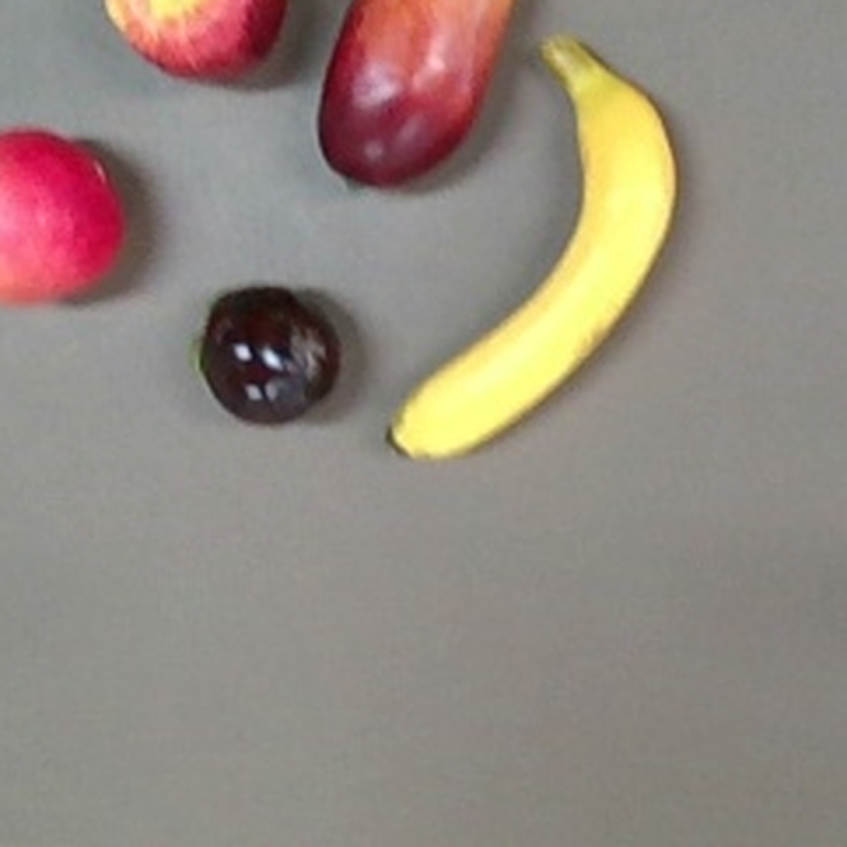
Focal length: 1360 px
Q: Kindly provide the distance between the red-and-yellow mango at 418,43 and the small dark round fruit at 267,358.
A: 5.6 inches
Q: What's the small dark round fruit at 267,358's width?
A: 2.3 inches
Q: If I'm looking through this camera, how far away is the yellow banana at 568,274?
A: 22.3 inches
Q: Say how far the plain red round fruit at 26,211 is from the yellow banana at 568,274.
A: 8.9 inches
